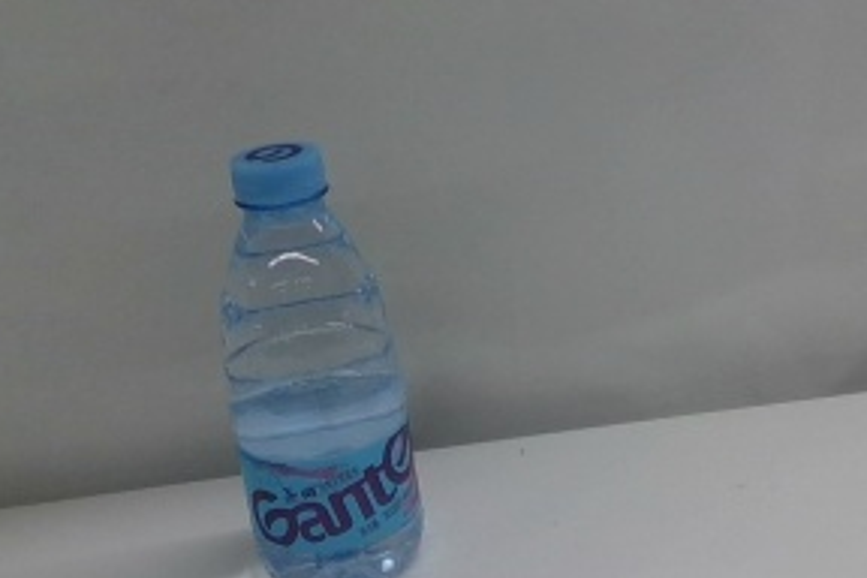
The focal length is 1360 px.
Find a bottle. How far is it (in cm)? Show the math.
Position in the image: (317, 383)
Edge pixels: (230, 381), (397, 358)
Span in pixels = √((397 − 230)² + (381 − 358)²) = 169 px
Physical span ≈ 6.2 cm
Distance from the camera = focal length × physical span / span in pixels = 1360 × 6.2 / 169 = 49.9 cm
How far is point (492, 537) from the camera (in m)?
0.54
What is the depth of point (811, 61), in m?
0.59
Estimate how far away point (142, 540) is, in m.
0.57
